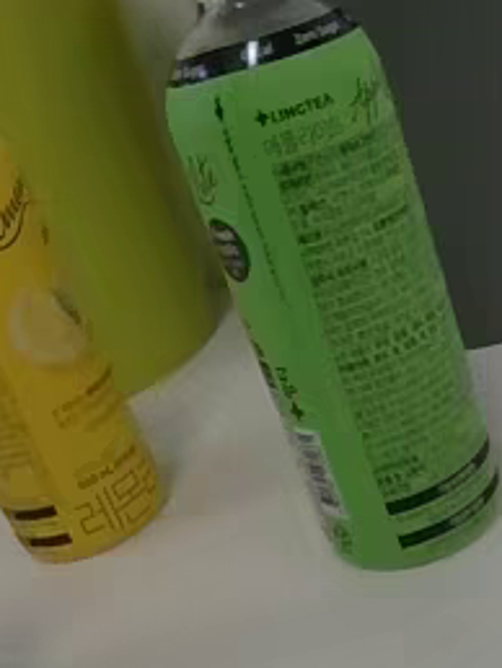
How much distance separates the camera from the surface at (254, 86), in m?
about 0.272m
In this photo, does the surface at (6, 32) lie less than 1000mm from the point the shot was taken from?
yes
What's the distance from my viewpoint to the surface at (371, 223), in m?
about 0.286m
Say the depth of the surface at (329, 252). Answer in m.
about 0.285m
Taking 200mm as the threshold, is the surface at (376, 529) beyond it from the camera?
yes
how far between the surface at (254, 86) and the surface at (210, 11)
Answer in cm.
about 3.0cm
